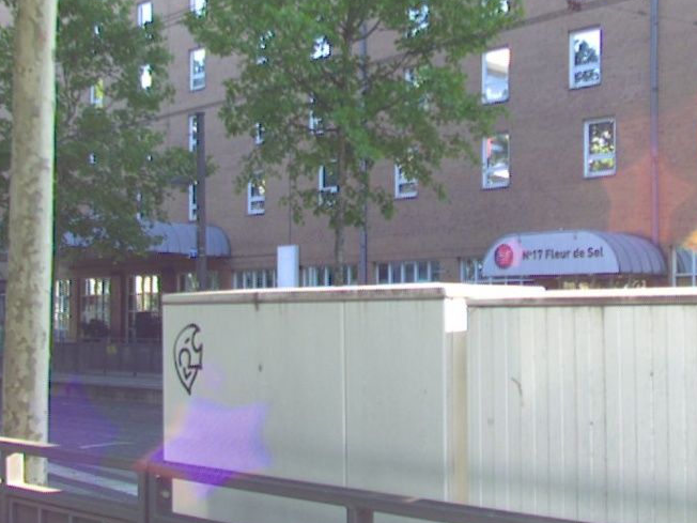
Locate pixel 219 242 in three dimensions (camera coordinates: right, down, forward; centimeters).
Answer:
(-534, -75, 4412)

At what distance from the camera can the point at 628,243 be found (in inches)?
1176

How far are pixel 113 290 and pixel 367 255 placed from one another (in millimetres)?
15956

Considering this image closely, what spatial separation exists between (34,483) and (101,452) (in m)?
3.92

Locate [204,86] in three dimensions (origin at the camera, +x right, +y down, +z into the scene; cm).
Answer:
(-610, -721, 4550)

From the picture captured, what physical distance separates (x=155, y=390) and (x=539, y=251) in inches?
1103

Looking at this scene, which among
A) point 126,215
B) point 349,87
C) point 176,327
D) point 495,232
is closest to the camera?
point 176,327

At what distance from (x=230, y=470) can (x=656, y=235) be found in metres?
21.7

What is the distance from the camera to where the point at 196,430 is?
1679cm

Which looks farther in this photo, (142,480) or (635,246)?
(635,246)

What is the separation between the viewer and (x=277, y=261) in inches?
1649

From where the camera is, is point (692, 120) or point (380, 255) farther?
point (380, 255)

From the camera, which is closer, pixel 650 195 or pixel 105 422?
pixel 105 422

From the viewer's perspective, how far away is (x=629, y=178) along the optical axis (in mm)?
31625

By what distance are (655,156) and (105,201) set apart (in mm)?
16077

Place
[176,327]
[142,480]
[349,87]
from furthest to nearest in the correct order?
[349,87], [142,480], [176,327]

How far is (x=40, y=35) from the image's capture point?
4.24m

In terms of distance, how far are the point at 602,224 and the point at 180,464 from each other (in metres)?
22.4

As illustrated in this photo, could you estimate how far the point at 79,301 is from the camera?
171ft

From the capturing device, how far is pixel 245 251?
1711 inches

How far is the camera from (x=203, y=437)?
50.0 feet

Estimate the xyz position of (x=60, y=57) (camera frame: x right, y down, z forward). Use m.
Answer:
(-1.18, -0.81, 4.42)

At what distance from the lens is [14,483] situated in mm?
9465
